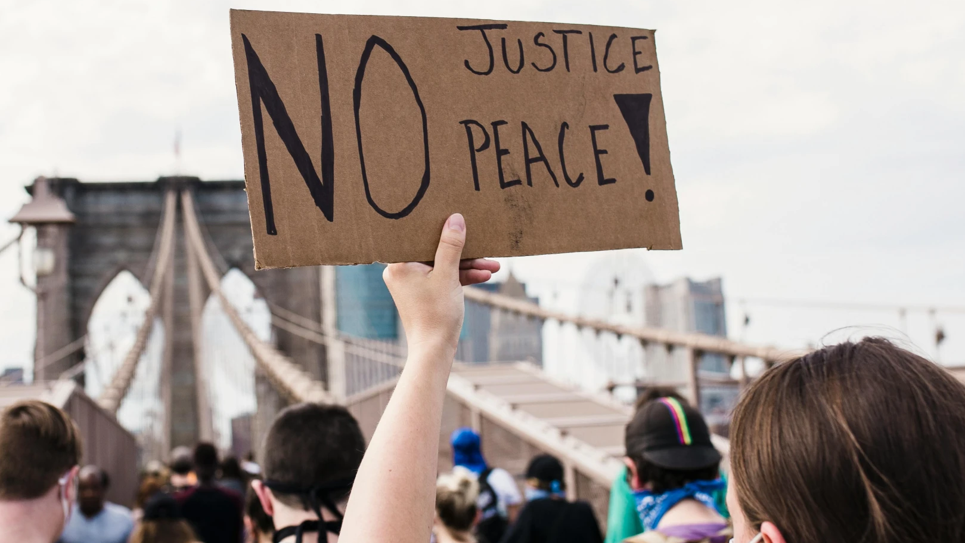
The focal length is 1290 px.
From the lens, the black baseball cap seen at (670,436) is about 2.66 meters away.
